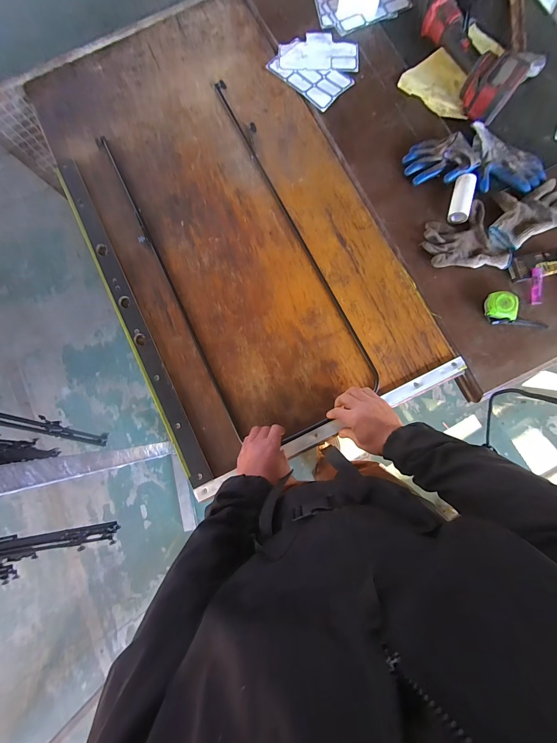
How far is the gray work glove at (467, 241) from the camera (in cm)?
67.0
